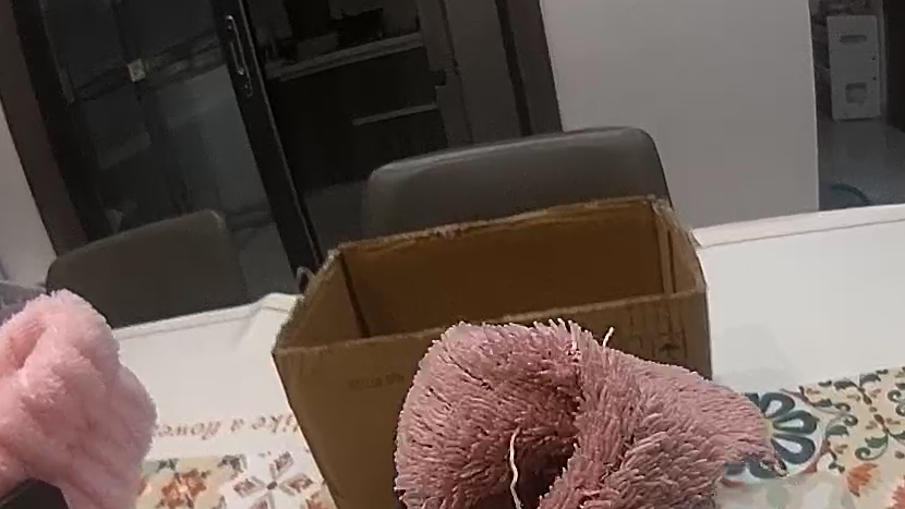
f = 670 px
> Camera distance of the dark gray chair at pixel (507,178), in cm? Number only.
78.4
